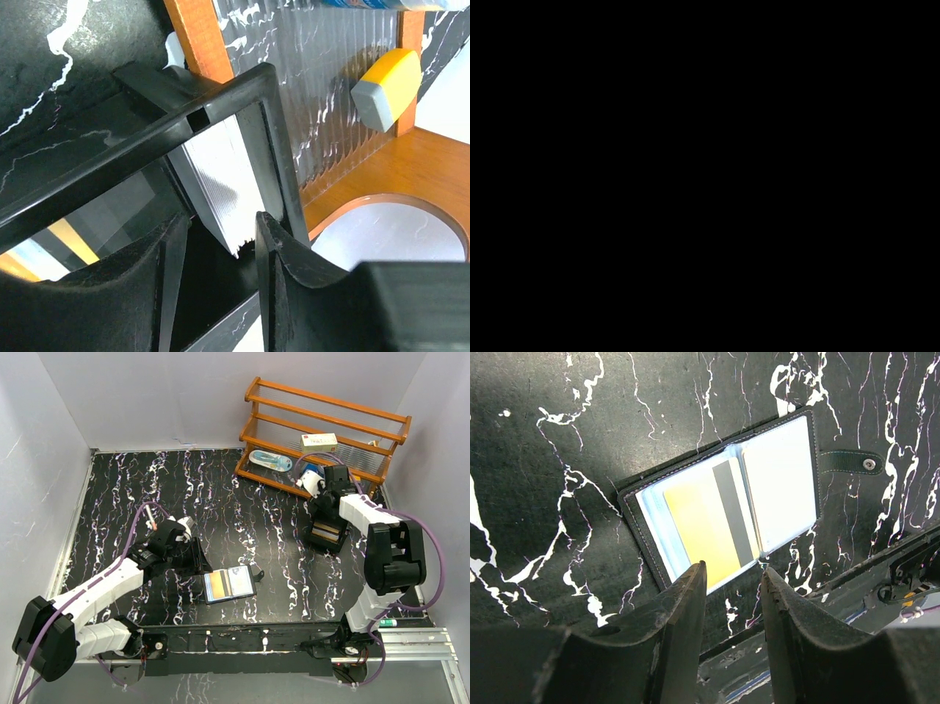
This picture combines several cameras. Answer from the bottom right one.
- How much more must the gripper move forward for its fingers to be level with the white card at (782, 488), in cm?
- approximately 9.8 centimetres
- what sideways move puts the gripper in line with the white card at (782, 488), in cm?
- right by 3.7 centimetres
